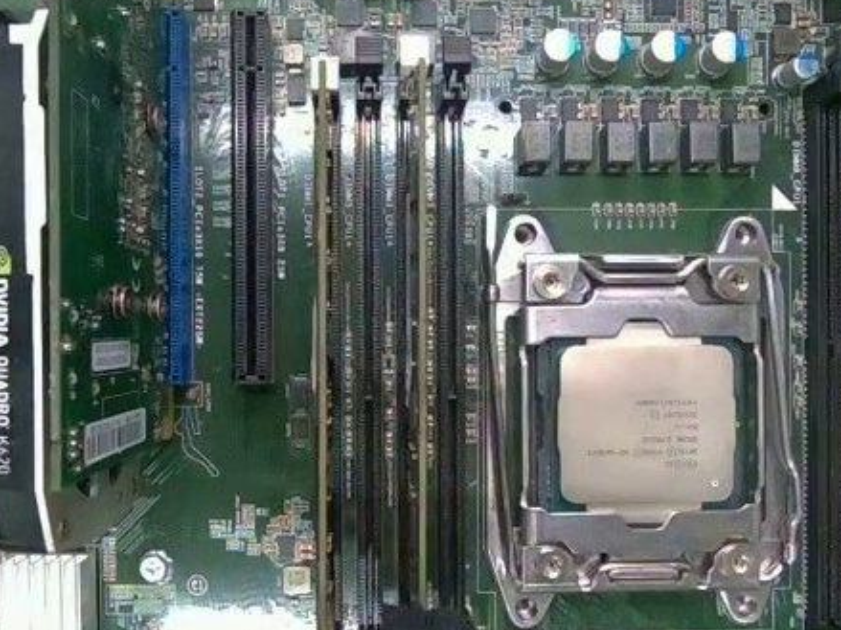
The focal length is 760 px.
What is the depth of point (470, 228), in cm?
19.1
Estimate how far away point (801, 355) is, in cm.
19.3
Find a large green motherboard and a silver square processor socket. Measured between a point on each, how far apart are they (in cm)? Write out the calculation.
Large green motherboard: pixel (299, 292), depth ≈ 19.0 cm
Silver square processor socket: pixel (644, 395), depth ≈ 18.4 cm
Gap in the image plane ≈ 8.8 cm
Depth gap = 19.0 - 18.4 = 0.6 cm
Total distance = sqrt(gap in the image plane^2 + depth gap^2) = sqrt(8.8^2 + 0.6^2) = 8.8 cm
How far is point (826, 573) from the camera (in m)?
0.188
